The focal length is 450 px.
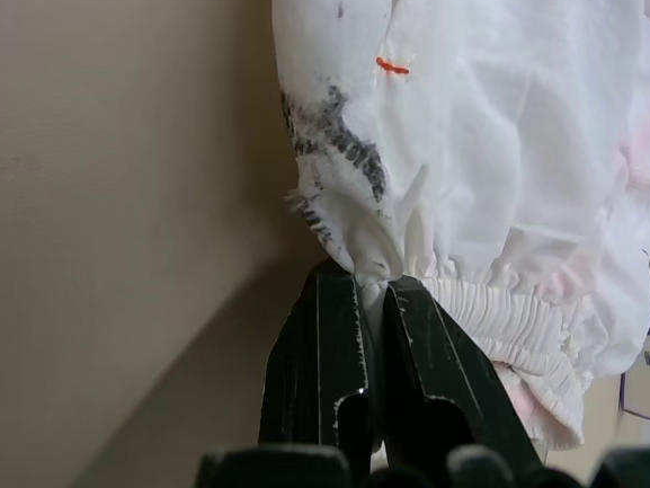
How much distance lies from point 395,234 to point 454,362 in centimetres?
2.3

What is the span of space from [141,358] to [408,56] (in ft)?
0.271

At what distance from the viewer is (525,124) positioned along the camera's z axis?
11.9 centimetres

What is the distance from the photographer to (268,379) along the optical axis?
0.210ft

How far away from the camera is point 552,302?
0.134m

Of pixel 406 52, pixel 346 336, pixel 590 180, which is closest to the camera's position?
pixel 346 336

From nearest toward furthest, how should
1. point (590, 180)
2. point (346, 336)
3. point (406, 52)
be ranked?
point (346, 336)
point (406, 52)
point (590, 180)

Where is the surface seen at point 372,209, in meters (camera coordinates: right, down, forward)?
(0.008, -0.006, 0.073)

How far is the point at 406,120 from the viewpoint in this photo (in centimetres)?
9.3

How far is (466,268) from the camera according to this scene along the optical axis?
0.112 m

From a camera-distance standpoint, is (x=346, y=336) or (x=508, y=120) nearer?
(x=346, y=336)

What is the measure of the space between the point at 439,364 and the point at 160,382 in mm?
61

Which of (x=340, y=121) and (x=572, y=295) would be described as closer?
(x=340, y=121)

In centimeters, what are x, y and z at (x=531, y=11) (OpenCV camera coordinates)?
(5.4, -6.1, 11.7)

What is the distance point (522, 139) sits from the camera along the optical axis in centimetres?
11.9

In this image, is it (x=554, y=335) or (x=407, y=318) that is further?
(x=554, y=335)

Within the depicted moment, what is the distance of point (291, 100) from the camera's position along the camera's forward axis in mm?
67

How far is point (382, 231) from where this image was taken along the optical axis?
0.246 feet

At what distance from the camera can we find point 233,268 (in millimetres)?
103

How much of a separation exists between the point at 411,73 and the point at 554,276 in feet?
0.262

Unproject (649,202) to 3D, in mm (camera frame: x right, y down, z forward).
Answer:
(167, -21, 226)

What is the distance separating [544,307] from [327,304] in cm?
8.8

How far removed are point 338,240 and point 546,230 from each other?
0.077 metres
